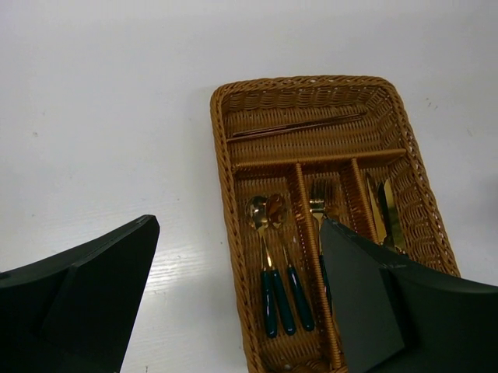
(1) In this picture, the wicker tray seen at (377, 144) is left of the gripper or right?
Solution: right
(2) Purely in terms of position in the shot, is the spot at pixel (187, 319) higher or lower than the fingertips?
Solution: lower
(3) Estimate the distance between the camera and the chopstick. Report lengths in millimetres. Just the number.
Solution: 462
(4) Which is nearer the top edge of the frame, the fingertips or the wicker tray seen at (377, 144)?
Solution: the wicker tray seen at (377, 144)
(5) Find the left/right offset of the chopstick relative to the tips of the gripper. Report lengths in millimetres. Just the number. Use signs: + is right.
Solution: 10
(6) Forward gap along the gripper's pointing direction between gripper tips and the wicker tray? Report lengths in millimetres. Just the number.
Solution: 293
